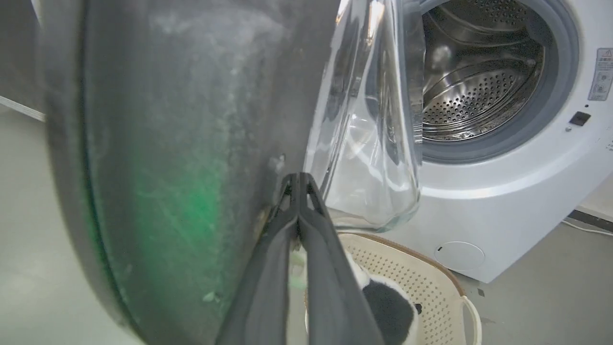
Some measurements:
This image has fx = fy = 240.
Can you tell how far point [547, 225] is from the camera?
[a] 0.28 m [b] 0.10 m [c] 0.17 m [d] 0.46 m
d
Compare the depth of point [556, 190] and point [481, 304]; which is closer to the camera?
[a] point [481, 304] [b] point [556, 190]
b
Depth check: which is nearer the camera, point [416, 270] or point [553, 26]?
[a] point [553, 26] [b] point [416, 270]
a
Camera distance of point [49, 287]?
[a] 0.50 m [b] 0.33 m
a
How far does point [447, 277] lie from the point of view of this shot?
[a] 0.48 m [b] 0.72 m
a
Estimate the real-world distance between point [49, 287] and point [416, 270].
[a] 1.75 m [b] 0.83 m
b
